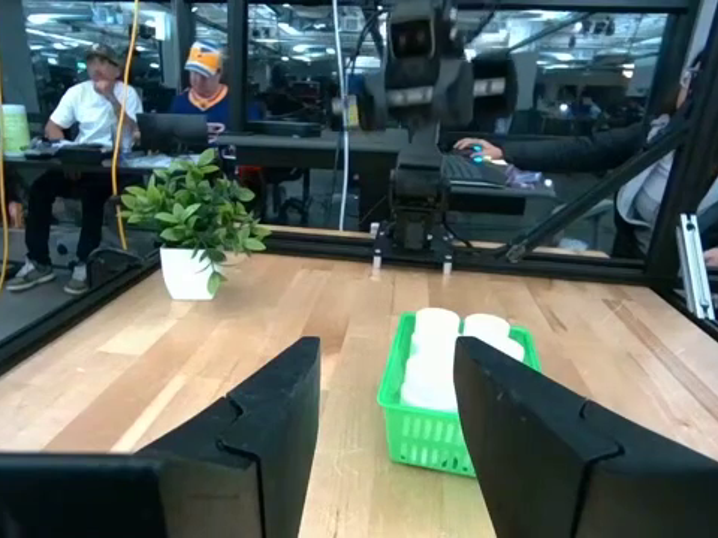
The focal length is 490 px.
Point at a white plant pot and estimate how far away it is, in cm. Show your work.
Position in the image: (187, 271)
Opposite edges: (163, 274), (210, 274)
Apparent span = 210 - 163 = 47 px
Real span ≈ 5.9 cm
Distance = focal length × real span / apparent span = 490 × 5.9 / 47 = 61.5 cm
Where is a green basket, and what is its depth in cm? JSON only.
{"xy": [424, 432], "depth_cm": 32.5}
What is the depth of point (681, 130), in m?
0.641
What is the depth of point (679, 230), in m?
0.672
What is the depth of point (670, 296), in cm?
67.7
